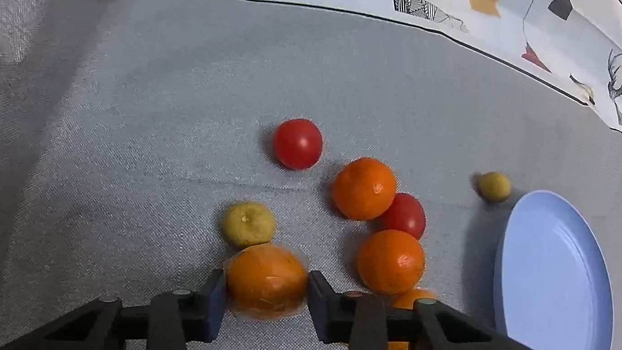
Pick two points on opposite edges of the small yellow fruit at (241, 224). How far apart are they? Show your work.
Physical span: about 3.0 cm
Opposite edges: (221, 230), (274, 217)
Span in pixels = sqrt((274 - 221)^2 + (230 - 217)^2) = 55 px
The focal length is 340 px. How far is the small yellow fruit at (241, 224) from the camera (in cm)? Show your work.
Depth = focal length * physical span / span in pixels = 340 * 3.0 / 55 = 18.5 cm
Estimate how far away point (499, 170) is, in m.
0.264
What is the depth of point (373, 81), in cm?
27.3
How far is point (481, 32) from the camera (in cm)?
36.7
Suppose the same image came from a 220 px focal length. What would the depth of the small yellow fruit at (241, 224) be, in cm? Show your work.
Depth = focal length * physical span / span in pixels = 220 * 3.0 / 55 = 12.0 cm
